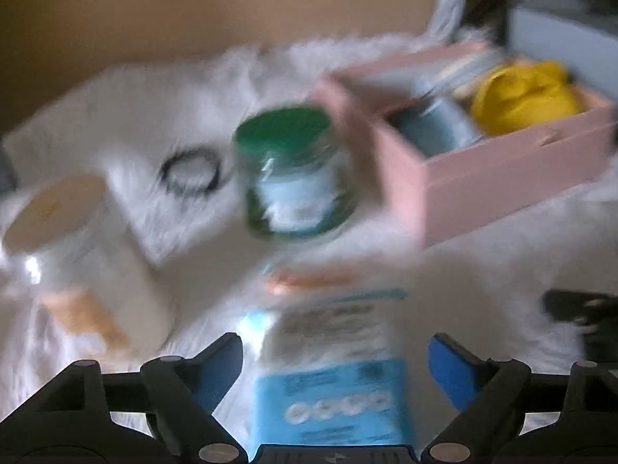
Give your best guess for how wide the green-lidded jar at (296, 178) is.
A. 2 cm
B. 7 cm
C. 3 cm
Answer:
B
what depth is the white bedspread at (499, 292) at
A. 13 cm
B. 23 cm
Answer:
B
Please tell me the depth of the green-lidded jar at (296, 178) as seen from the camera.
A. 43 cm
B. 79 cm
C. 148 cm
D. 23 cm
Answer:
D
